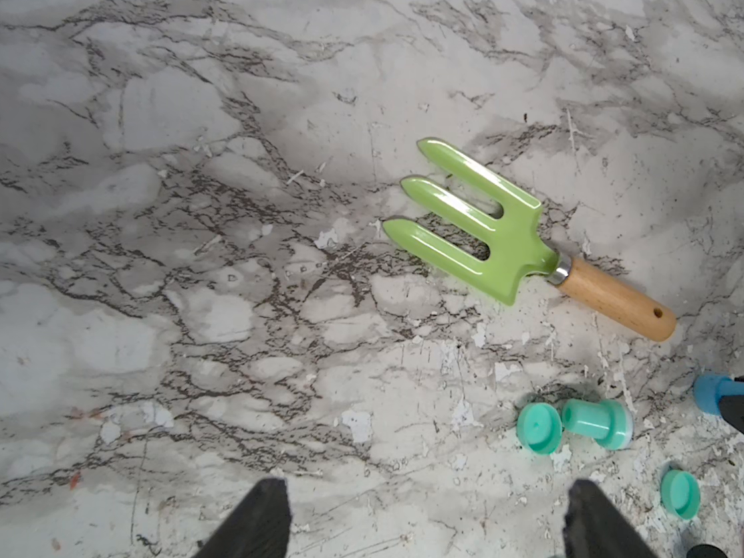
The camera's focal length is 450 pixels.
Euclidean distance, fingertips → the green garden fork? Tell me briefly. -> Looks like 19.5 cm.
